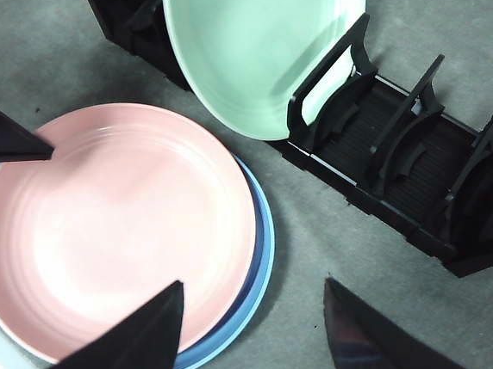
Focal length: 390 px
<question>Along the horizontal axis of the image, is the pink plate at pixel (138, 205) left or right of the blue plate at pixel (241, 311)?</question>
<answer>left</answer>
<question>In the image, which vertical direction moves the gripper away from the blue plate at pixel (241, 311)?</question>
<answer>up</answer>
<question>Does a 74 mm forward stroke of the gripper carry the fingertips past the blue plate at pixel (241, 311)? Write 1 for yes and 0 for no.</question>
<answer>0</answer>
